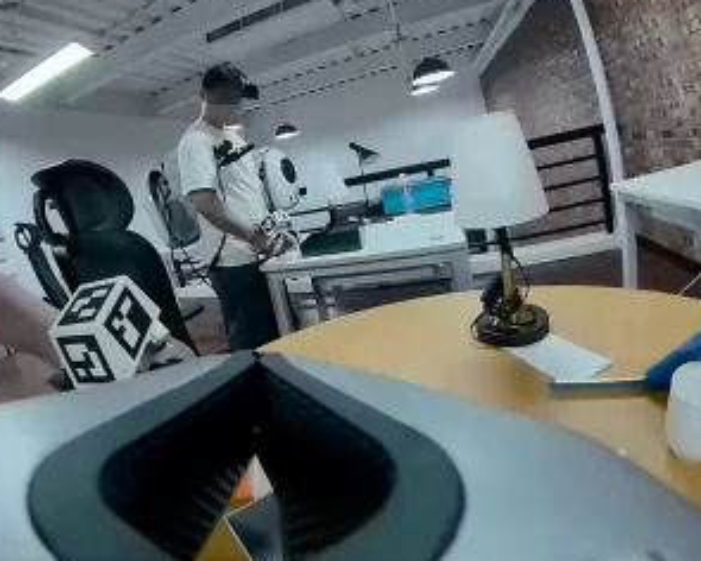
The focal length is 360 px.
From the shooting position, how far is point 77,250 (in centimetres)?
82.1

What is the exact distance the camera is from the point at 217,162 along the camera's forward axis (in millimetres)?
1311

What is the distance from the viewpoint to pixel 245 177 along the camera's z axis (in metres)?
1.458

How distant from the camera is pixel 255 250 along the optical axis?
4.736 feet

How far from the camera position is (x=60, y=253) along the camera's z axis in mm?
832

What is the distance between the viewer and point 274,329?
1.697 meters

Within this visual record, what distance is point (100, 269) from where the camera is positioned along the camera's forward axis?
840mm

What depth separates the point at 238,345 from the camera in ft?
5.417
